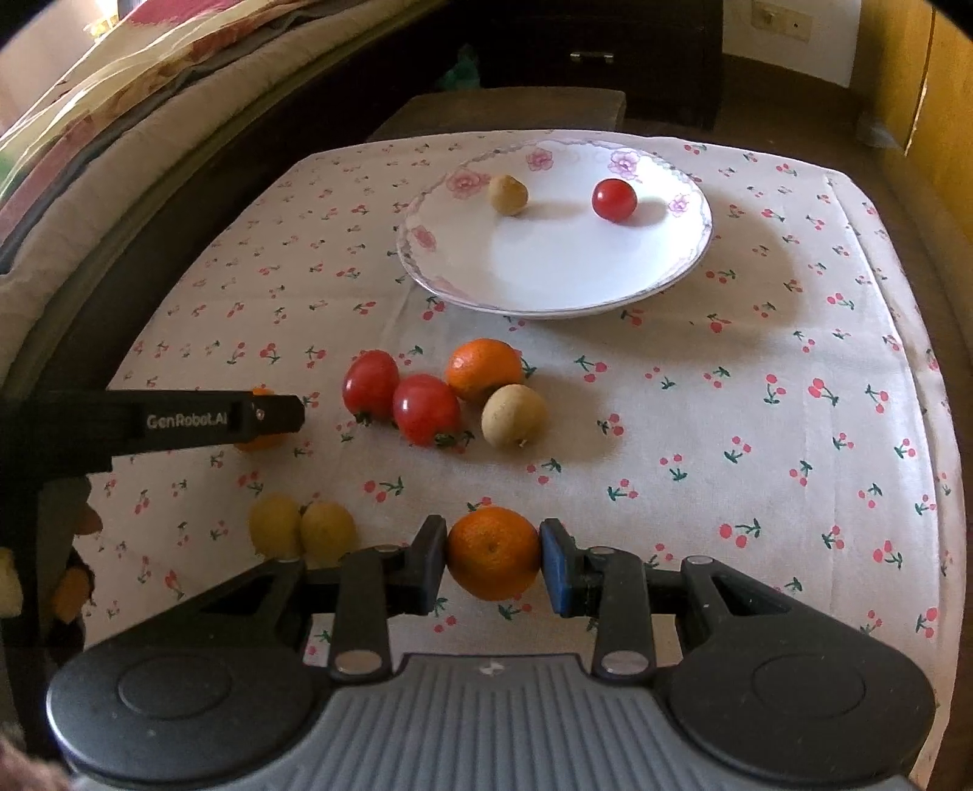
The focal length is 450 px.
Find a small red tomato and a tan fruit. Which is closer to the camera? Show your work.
Small red tomato: at (370, 386), depth ≈ 21.2 cm
Tan fruit: at (515, 413), depth ≈ 19.0 cm
Comparison: 19.0 < 21.2
Closer to the camera: tan fruit
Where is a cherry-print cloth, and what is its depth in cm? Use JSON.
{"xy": [758, 415], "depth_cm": 19.0}
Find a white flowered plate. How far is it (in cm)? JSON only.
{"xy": [555, 259], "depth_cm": 25.7}
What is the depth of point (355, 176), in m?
0.378
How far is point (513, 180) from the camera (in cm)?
26.9
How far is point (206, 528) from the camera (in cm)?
21.1
